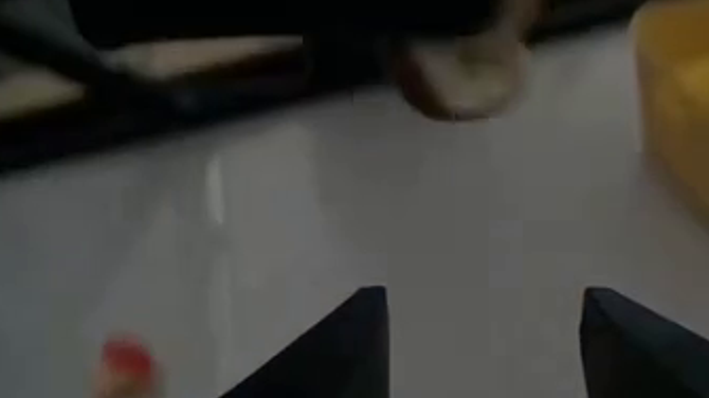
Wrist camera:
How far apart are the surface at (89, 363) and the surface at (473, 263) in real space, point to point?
206 mm

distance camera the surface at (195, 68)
568 mm

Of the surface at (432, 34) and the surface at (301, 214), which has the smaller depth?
the surface at (432, 34)

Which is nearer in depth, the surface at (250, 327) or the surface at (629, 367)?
the surface at (629, 367)

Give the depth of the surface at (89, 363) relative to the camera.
367 mm

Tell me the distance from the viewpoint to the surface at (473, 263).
369 mm

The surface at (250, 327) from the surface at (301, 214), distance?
87 mm

